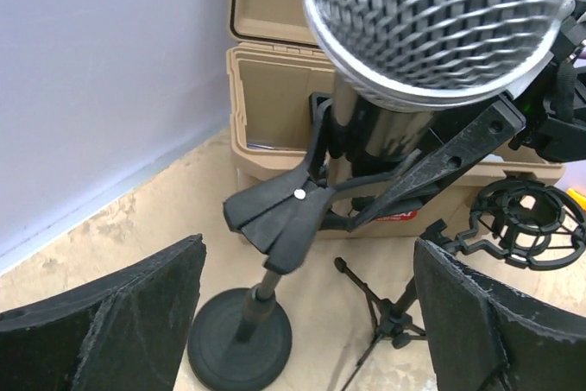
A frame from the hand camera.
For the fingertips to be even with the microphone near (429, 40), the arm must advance 1.2 cm.
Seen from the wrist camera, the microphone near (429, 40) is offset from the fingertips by 3.4 cm to the right.
